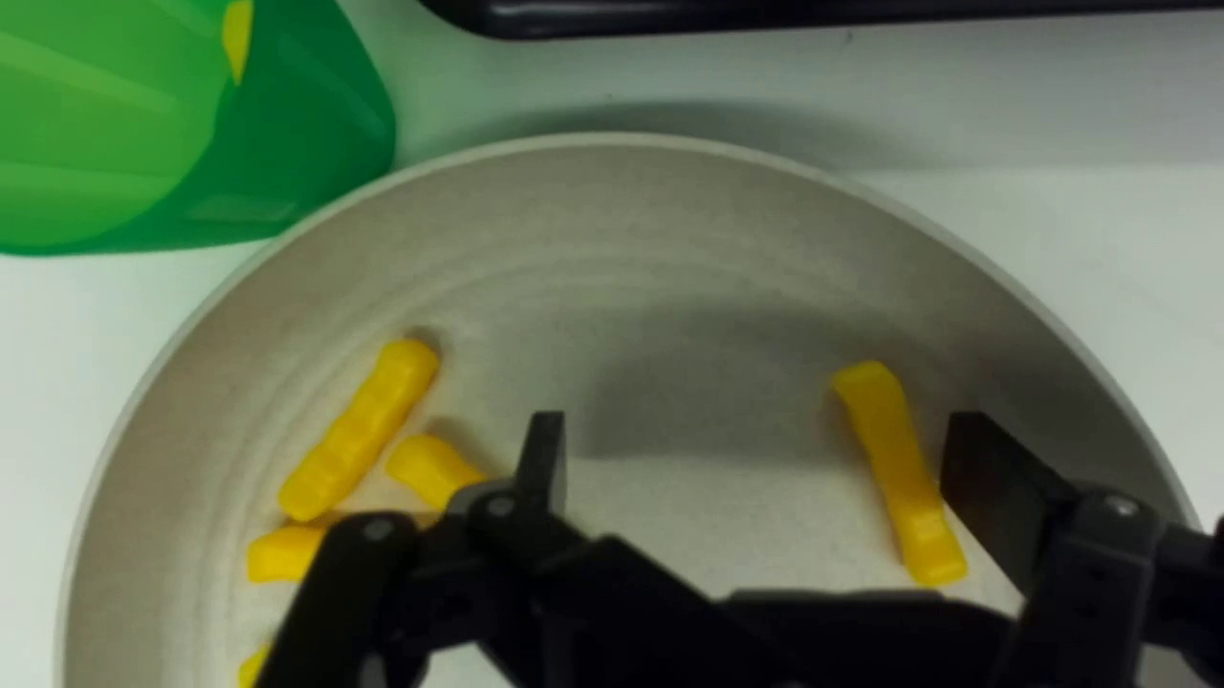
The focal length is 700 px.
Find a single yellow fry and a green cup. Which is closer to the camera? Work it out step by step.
Single yellow fry: pixel (900, 468), depth ≈ 16.4 cm
Green cup: pixel (316, 134), depth ≈ 13.5 cm
Depths: 13.5 < 16.4
Closer to the camera: green cup
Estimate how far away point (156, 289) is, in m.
0.20
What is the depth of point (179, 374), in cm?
16.2
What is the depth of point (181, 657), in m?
0.18
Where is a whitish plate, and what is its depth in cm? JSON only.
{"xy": [613, 158], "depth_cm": 14.4}
